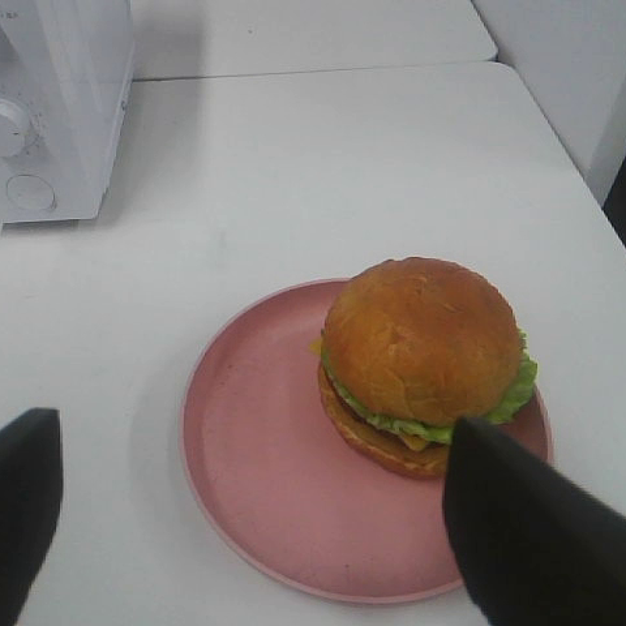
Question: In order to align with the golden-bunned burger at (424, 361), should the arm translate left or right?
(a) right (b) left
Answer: (a) right

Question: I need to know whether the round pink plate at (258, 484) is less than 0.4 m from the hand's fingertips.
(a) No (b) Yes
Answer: (b) Yes

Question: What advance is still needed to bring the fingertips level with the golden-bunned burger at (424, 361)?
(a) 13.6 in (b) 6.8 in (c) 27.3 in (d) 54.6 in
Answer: (b) 6.8 in

